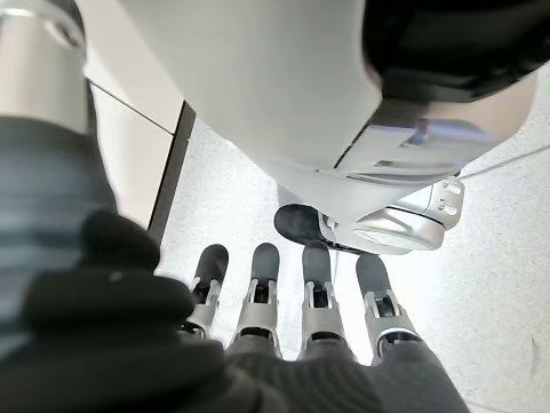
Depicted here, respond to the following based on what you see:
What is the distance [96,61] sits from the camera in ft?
1.278

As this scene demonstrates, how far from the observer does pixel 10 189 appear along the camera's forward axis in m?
0.056

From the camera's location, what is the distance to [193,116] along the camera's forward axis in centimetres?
60.4

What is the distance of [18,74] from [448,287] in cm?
59.5

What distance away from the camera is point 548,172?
0.561m

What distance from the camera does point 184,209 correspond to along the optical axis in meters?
0.591

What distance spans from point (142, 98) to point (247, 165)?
0.642ft

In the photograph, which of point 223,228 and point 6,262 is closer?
point 6,262

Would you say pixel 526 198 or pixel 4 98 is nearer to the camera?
pixel 4 98

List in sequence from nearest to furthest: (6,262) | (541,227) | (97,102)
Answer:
(6,262)
(97,102)
(541,227)

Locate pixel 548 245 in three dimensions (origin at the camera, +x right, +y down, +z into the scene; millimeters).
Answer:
(410, 57, 550)

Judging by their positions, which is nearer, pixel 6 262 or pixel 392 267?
pixel 6 262

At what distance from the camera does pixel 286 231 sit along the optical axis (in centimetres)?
57.7

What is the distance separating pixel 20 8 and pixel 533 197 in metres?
0.663

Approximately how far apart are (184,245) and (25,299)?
0.546 metres

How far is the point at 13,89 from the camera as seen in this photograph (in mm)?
63

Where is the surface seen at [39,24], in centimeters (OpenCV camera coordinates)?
(-4.5, -3.5, 7.0)

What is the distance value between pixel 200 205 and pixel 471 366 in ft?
1.536

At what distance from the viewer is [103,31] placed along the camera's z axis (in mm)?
389

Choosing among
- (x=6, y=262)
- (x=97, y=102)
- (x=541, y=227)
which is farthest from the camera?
(x=541, y=227)

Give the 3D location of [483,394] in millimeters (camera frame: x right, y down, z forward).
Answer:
(293, 262, 533)

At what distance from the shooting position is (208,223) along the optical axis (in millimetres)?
587

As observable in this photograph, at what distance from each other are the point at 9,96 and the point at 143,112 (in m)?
0.450
